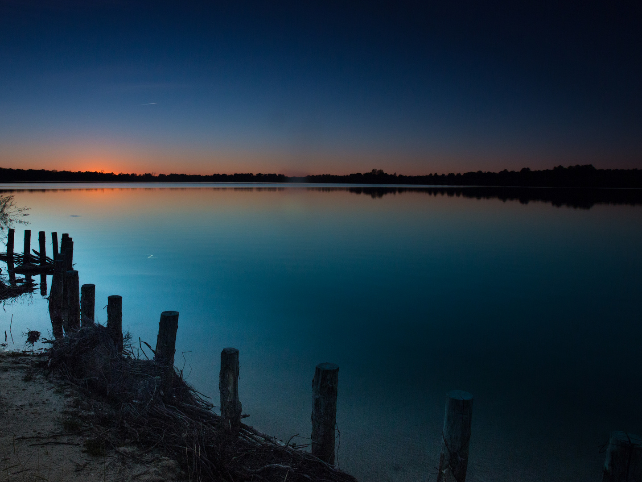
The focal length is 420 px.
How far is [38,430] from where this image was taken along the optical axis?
14.4ft

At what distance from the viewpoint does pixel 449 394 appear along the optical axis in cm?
394

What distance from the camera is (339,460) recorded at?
5637 mm

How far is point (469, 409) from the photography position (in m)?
3.87

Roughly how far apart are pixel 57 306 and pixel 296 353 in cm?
515

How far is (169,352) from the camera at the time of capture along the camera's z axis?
5483mm

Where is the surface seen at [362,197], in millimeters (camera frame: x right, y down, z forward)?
(7147, -7548, 74182)

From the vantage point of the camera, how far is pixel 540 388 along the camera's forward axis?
8.43 meters

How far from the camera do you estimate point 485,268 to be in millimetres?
19291

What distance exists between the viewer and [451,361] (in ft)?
31.5

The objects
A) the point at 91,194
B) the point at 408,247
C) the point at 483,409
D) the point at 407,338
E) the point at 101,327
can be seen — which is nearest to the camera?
the point at 101,327

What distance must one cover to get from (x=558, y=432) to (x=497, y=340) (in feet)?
13.7

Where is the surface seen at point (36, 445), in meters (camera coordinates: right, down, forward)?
(-2.95, 2.13, 4.09)

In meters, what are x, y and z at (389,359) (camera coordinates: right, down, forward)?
(1.50, 2.63, 9.42)

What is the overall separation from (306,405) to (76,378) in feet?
11.7

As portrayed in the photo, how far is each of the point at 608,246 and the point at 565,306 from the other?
14669mm

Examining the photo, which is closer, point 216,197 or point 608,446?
point 608,446

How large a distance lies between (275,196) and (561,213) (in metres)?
48.3

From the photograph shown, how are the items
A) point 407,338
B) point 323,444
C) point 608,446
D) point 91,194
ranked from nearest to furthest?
1. point 608,446
2. point 323,444
3. point 407,338
4. point 91,194

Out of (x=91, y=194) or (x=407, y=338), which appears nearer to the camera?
(x=407, y=338)

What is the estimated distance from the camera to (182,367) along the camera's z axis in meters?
8.14

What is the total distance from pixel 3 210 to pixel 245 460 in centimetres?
2700

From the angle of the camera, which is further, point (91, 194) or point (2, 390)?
point (91, 194)
